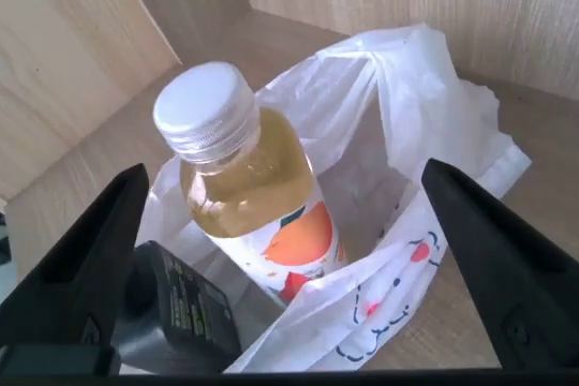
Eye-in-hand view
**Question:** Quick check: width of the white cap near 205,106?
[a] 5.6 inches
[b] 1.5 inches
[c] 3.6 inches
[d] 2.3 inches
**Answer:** b

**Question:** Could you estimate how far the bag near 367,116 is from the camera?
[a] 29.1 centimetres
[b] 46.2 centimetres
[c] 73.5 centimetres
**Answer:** a

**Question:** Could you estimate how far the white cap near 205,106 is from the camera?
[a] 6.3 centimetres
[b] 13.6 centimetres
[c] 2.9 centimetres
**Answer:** b

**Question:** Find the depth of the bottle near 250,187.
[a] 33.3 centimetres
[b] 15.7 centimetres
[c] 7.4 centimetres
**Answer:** b

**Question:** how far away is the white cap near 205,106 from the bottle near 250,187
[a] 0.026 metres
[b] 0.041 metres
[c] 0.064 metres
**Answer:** b

